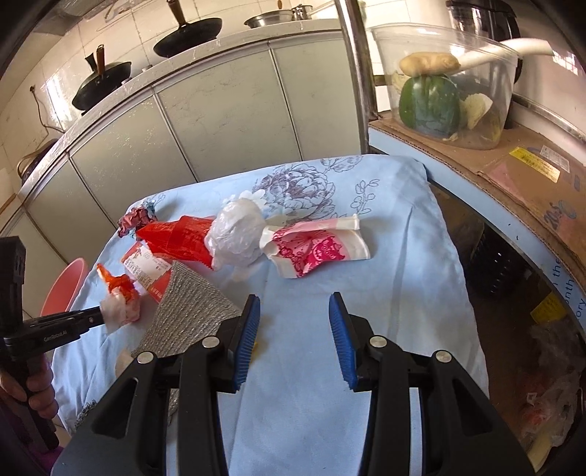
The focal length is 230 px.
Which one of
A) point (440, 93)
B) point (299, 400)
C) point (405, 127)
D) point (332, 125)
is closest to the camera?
point (299, 400)

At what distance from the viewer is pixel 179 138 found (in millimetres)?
613

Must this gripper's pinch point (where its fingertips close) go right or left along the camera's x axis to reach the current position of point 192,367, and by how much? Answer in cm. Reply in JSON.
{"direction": "left", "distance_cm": 3.5}

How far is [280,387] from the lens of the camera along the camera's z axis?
132mm

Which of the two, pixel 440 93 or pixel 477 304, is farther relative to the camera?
pixel 477 304

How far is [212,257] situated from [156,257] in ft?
0.246

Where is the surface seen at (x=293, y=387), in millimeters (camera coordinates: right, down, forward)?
(-1, 99, 130)

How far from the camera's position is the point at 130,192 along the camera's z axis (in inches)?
25.18

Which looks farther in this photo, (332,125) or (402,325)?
(332,125)

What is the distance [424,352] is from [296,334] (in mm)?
94

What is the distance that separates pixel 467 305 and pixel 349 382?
0.417 feet

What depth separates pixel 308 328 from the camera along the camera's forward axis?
0.523ft

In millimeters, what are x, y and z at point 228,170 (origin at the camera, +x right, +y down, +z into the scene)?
(-238, -258, 760)

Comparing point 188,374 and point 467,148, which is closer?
point 188,374

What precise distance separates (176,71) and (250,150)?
397mm

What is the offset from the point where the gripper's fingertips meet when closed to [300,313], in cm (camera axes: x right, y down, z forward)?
(0.4, 1.9, 4.1)

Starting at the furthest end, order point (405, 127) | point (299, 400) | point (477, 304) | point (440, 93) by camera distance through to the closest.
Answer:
point (477, 304) > point (405, 127) > point (440, 93) > point (299, 400)

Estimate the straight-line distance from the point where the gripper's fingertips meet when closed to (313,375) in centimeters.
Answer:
5.5

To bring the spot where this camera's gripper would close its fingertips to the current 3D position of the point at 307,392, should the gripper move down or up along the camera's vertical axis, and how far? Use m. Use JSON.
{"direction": "down", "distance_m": 0.064}

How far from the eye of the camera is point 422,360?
71 millimetres

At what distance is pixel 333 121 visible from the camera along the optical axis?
0.780m

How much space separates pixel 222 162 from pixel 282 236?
659 millimetres

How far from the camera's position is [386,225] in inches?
8.01

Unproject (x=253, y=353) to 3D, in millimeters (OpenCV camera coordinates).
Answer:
(-31, 84, 154)

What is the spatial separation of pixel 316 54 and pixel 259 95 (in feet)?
0.849

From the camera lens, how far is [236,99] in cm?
60.8

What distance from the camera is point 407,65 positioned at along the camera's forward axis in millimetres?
185
